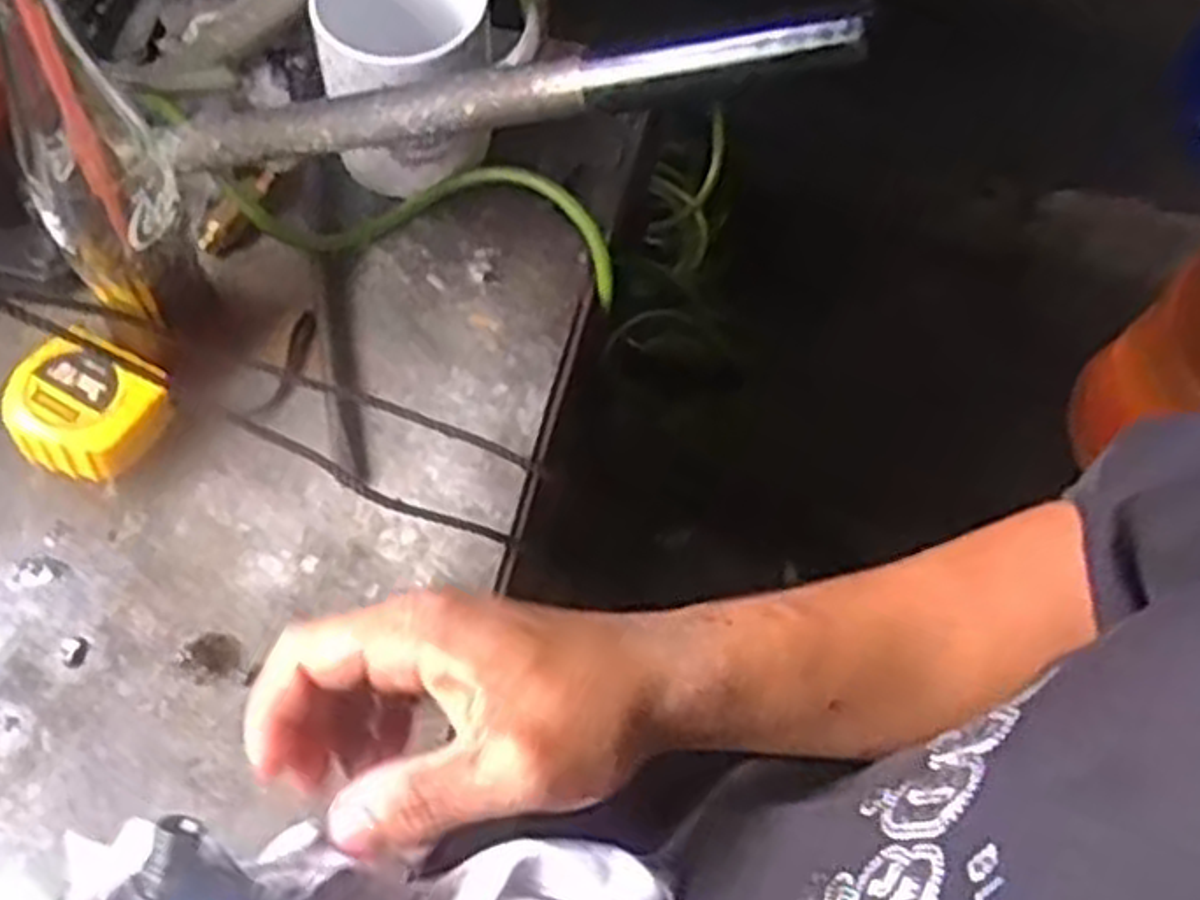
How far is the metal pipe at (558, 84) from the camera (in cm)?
44.0
